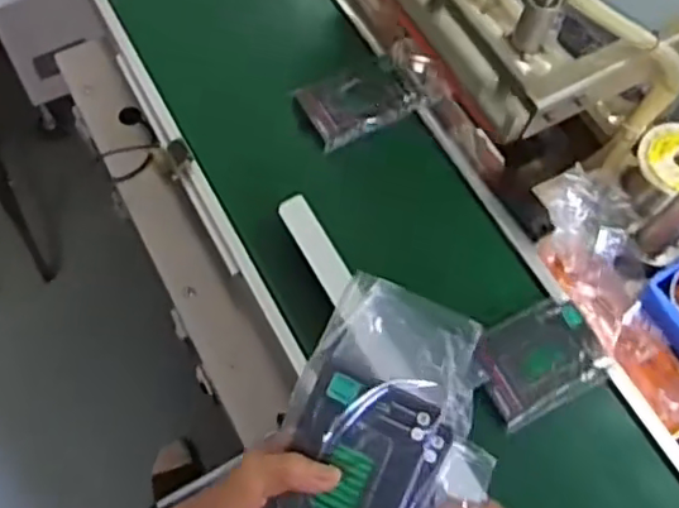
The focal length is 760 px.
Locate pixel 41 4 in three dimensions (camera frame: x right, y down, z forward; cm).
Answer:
(-60.7, -50.7, 145.8)

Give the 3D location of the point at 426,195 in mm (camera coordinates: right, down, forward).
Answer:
(96, -67, 854)

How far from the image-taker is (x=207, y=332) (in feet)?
2.838

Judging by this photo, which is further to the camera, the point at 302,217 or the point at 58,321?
the point at 58,321

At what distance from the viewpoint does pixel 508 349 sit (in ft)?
2.607

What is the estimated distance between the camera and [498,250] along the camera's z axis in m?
0.836

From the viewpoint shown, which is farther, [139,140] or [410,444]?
[139,140]

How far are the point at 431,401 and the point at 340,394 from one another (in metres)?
0.056

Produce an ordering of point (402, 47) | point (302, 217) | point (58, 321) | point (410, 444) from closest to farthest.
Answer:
point (410, 444) < point (302, 217) < point (402, 47) < point (58, 321)

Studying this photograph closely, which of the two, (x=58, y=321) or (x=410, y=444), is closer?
(x=410, y=444)

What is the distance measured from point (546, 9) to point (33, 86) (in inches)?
48.46

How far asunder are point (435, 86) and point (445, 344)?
47.5cm

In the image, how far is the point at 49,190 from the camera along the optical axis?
1608 mm

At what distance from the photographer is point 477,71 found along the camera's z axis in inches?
31.51

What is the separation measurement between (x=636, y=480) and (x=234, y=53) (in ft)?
2.744

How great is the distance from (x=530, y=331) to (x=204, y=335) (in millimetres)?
357

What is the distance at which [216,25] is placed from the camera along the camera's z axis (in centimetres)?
120.1

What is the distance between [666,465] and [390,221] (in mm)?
358

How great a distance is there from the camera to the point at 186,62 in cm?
122.1

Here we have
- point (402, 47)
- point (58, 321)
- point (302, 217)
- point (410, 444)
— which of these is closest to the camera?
point (410, 444)

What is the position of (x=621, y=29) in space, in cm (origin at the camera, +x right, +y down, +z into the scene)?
(25.7, -20.7, 69.9)

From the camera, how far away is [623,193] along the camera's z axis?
0.940m

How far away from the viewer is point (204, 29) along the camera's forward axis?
3.941 ft
